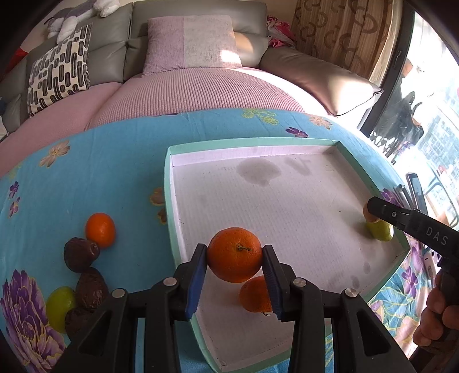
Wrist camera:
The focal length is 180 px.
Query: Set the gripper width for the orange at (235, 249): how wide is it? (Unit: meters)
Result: 0.035 meters.
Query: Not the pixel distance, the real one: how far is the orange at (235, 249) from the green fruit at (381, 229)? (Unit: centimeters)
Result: 20.5 centimeters.
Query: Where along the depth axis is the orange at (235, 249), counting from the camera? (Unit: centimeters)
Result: 10.6 centimeters.
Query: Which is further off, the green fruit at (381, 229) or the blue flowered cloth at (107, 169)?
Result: The blue flowered cloth.
